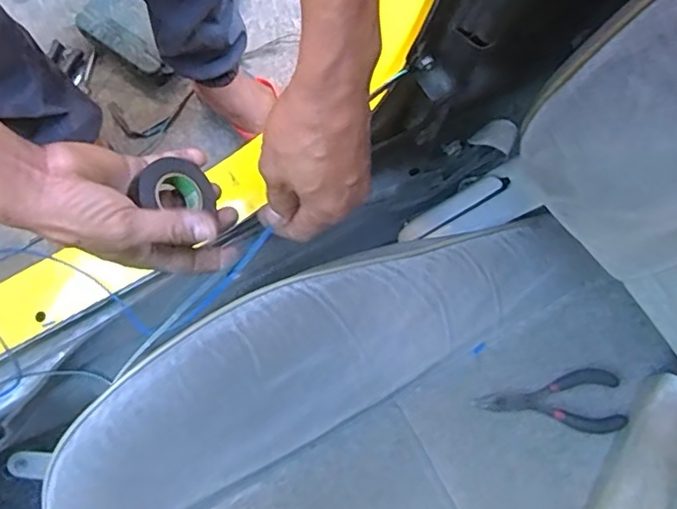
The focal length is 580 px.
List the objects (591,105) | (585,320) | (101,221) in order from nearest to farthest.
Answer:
(591,105)
(101,221)
(585,320)

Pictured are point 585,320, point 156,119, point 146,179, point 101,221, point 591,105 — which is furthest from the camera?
point 156,119

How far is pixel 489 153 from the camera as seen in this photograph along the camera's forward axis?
58.9 cm

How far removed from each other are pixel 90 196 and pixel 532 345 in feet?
1.145

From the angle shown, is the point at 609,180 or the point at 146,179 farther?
the point at 146,179

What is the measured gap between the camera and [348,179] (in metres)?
0.374

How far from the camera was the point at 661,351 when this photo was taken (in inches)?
19.00

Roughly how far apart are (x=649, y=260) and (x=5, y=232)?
0.914 metres

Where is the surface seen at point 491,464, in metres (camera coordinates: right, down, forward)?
(0.113, 0.154, 0.439)

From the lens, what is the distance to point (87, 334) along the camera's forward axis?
0.569 m

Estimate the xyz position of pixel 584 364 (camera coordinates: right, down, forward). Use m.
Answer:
(0.197, 0.087, 0.470)

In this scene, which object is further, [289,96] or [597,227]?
[597,227]

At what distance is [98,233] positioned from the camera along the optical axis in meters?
0.373

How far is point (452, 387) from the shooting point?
1.485 ft

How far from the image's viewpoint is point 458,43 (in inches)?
14.73

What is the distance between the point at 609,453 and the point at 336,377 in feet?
0.714

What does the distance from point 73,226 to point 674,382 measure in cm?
44.6

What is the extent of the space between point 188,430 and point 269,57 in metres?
0.732

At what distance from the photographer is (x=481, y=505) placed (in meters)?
0.430

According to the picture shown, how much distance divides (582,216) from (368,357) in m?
0.180

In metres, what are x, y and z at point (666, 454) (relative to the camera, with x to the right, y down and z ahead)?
(0.233, 0.142, 0.424)

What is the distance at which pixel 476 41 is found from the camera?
366 millimetres

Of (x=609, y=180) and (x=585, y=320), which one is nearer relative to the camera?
(x=609, y=180)
